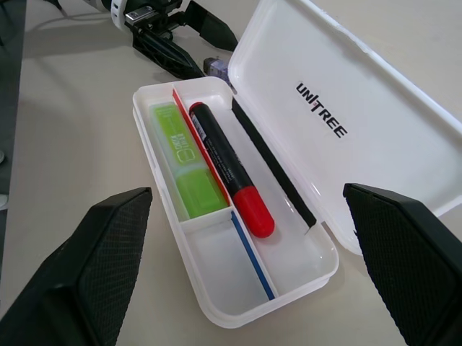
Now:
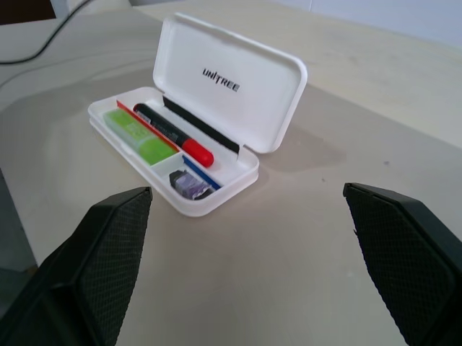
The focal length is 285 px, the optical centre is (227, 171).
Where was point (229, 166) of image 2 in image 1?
[292, 239]
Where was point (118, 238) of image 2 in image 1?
on the gripper
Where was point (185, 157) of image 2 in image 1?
[235, 215]
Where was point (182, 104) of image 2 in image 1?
[255, 118]
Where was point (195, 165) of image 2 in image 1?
[243, 232]
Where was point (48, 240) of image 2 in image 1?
hidden
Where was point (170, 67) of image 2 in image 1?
[254, 60]
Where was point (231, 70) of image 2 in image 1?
[342, 102]
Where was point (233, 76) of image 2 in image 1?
[341, 113]
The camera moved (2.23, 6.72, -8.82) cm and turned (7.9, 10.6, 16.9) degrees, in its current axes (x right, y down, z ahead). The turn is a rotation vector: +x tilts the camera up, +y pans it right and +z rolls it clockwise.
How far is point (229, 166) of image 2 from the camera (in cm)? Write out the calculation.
In image 1: (292, 239)
Lens distortion: small
Corrected for the turn = (292, 239) rotated by (-7.9, -10.6, -16.9) degrees = (263, 264)
Shift in y = 264 − 166 = 98 px
Pixels from centre = 264 − 171 = 93 px
Depth = (focal length × move down − pixels from centre × move ahead) ÷ shift = (285 × 6.72 − 93 × (-8.82)) ÷ 98 = (1915.2 − (-820.26)) ÷ 98 = 2735.46 ÷ 98 = 27.9 cm
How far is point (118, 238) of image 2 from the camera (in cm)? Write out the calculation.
In image 1: it moves with the camera, so can't triangulate
Depth by eye ≈ 7.2 cm
